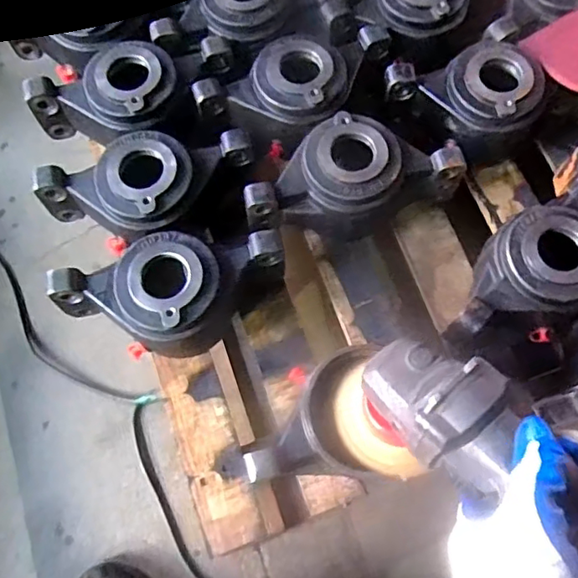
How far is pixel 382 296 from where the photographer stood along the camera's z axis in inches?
25.53

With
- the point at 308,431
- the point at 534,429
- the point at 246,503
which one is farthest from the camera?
the point at 246,503

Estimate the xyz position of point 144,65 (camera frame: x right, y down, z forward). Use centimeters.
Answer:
(-15.7, -24.2, 62.7)

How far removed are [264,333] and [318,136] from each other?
217mm

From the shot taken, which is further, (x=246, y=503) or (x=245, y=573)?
(x=245, y=573)

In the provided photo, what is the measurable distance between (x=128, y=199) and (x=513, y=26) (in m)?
0.473

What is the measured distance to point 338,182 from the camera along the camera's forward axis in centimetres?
58.3

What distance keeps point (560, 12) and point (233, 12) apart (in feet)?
1.245

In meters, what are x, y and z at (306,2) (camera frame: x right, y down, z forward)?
(0.020, -0.334, 0.672)

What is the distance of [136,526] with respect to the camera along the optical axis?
66.0 cm

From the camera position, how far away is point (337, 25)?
0.668 m

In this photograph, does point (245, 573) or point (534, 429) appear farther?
point (245, 573)

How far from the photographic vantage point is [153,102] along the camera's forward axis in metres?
0.610

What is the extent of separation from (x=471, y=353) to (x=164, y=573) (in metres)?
0.416

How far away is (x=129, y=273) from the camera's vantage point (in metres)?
0.550

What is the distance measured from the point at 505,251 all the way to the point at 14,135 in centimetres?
70.1

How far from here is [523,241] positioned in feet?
1.832

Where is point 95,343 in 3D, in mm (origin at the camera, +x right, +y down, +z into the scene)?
(-244, 69, 731)

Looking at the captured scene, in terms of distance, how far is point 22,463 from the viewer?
0.686 m

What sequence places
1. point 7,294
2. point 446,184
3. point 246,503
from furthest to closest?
point 7,294
point 446,184
point 246,503

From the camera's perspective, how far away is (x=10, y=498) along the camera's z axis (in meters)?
0.669

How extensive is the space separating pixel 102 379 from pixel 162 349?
176 millimetres

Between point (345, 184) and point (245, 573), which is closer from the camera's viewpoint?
point (345, 184)
